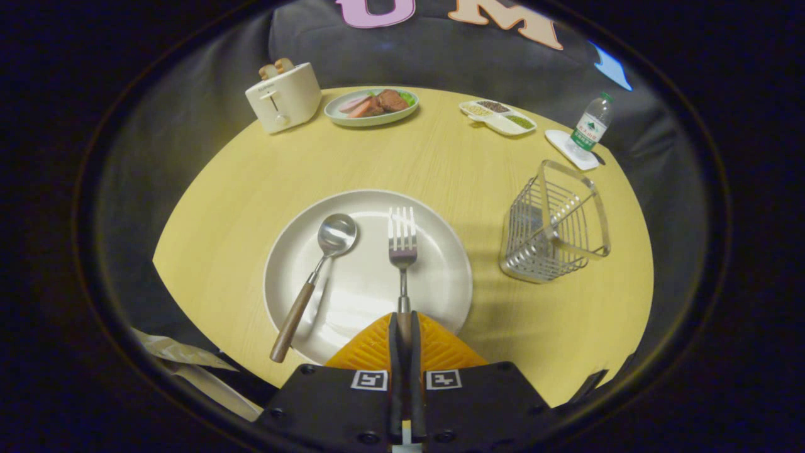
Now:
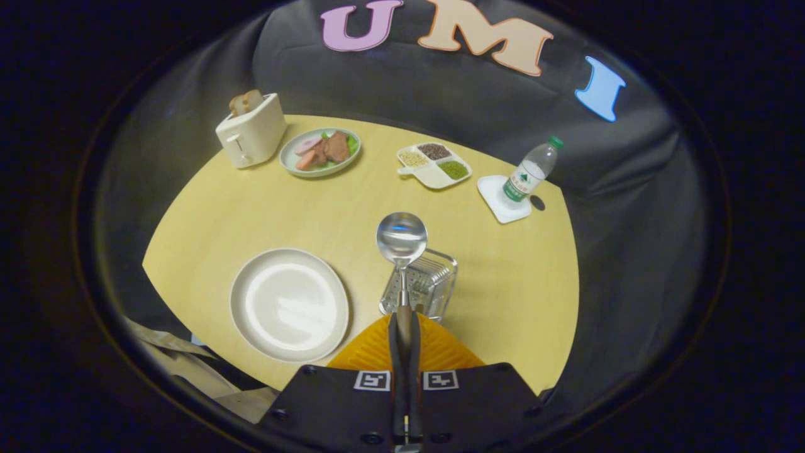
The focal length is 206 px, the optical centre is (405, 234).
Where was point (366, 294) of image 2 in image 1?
[475, 246]
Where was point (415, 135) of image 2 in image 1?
[465, 96]
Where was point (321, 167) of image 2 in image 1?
[379, 115]
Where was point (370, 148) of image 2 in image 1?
[426, 103]
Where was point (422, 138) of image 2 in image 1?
[474, 98]
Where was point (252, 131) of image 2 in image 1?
[290, 87]
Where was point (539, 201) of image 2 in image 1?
[599, 157]
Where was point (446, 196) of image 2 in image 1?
[522, 143]
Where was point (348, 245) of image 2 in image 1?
[437, 188]
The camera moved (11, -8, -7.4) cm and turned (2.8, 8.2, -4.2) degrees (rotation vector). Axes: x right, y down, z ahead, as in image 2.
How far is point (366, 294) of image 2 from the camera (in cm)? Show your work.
Match in image 1: (475, 246)
Lens distortion: too large to triangulate
Estimated depth ~ 31.9 cm
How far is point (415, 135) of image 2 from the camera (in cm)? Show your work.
Match in image 1: (465, 96)
Lens distortion: too large to triangulate
Estimated depth ~ 56.6 cm
